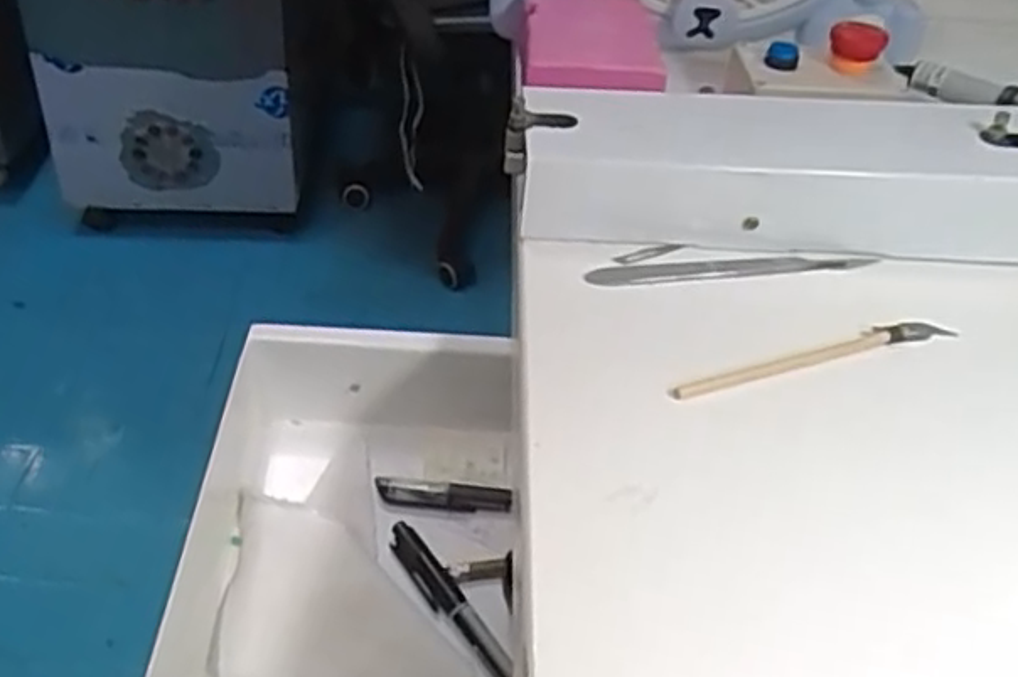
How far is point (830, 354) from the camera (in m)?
0.39
